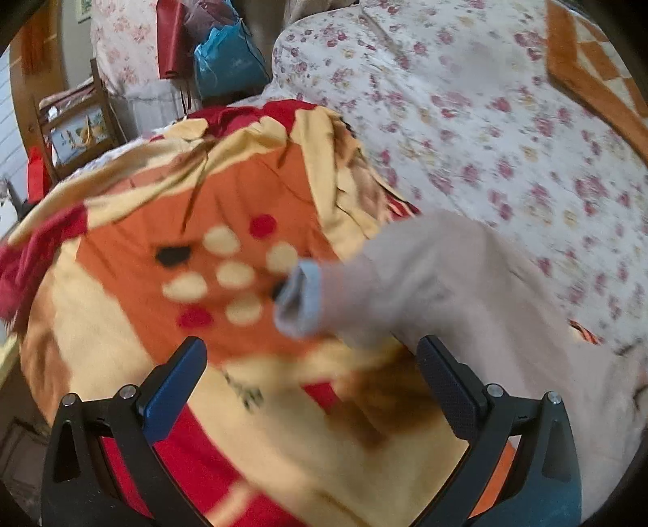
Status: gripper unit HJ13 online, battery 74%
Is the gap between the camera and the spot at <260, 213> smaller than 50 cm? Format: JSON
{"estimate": true}
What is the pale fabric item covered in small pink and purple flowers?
A floral bed sheet
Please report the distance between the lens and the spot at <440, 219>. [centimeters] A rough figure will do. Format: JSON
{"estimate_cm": 18}
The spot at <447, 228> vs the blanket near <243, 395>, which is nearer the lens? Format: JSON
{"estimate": "blanket near <243, 395>"}
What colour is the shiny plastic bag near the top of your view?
Blue
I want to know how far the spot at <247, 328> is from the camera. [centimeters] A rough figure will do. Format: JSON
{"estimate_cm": 20}
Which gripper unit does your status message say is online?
The gripper unit that is online is HJ13.
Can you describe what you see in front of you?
A rumpled orange, yellow and red blanket lies by a pale floral-patterned sheet, with a blurry greyish sleeve-like cloth across it and my dark gripper jaws in the foreground.
